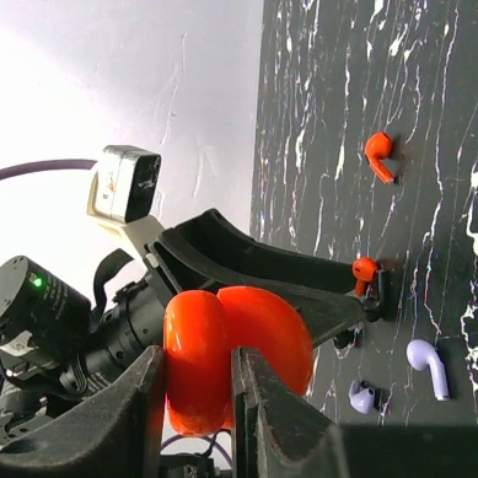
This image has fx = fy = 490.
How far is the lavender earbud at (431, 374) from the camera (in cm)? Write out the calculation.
Physical size ≈ 3.3 cm
Edges: (412, 340), (447, 400)
Size in pixels = sqrt((447 - 412)^2 + (400 - 340)^2) = 69 px
Distance from the camera = focal length * physical size / size in pixels = 490 * 3.3 / 69 = 23.4 cm
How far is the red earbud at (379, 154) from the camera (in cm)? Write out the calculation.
Physical size ≈ 2.6 cm
Edges: (379, 133), (379, 177)
Size in pixels = 177 - 133 = 44 px
Distance from the camera = focal length * physical size / size in pixels = 490 * 2.6 / 44 = 29.0 cm
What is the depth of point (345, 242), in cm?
36.1
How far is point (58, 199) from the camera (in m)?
0.748
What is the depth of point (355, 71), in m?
0.345
